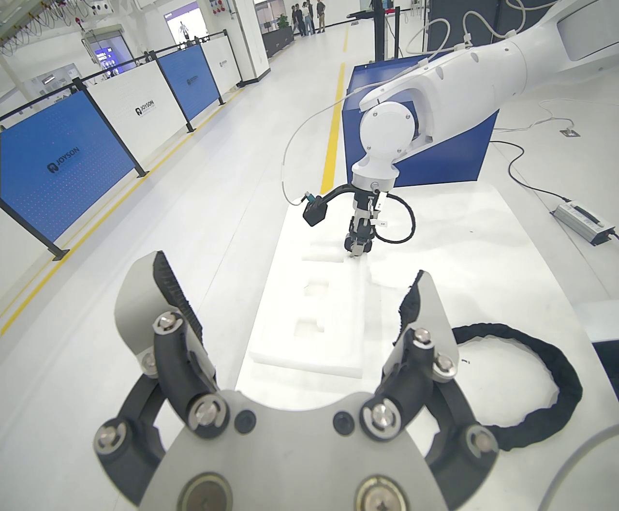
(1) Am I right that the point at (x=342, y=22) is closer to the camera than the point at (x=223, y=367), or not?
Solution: No.
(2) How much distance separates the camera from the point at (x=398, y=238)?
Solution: Maybe 23 inches.
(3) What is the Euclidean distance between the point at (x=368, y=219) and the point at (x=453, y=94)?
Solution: Around 8 inches.
